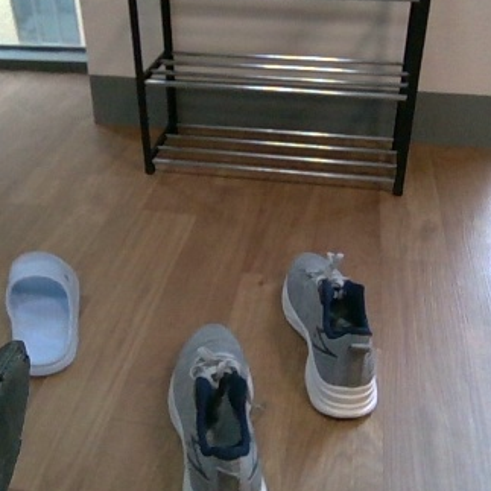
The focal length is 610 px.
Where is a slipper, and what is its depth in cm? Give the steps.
Location: (43, 285)
Endpoints: (8, 313), (76, 313)
Size in pixels = 76 - 8 = 68 px
Real size: about 9.9 cm
Depth = focal length * real size / size in pixels = 610 * 9.9 / 68 = 88.8 cm
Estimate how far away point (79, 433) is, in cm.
72.0
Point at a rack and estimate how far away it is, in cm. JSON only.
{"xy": [239, 151], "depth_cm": 131.8}
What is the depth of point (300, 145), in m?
1.334
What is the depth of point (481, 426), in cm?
71.8
